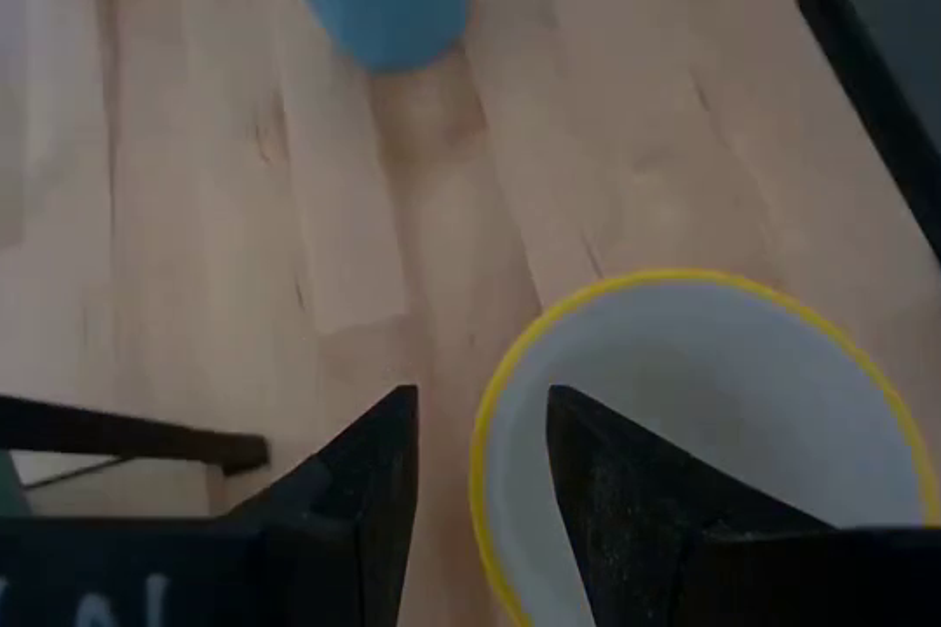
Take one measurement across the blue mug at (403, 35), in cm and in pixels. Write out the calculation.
Real size ≈ 6.1 cm
Endpoints: (331, 35), (459, 35)
Size in pixels = 459 - 331 = 128 px
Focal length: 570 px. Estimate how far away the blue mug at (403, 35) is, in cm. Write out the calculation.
Distance = focal length * real size / size in pixels = 570 * 6.1 / 128 = 27.2 cm
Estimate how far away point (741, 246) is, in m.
0.23
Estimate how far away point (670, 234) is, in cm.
23.3
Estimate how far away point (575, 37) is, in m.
0.27
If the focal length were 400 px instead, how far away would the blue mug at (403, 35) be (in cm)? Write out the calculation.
Distance = focal length * real size / size in pixels = 400 * 6.1 / 128 = 19.1 cm
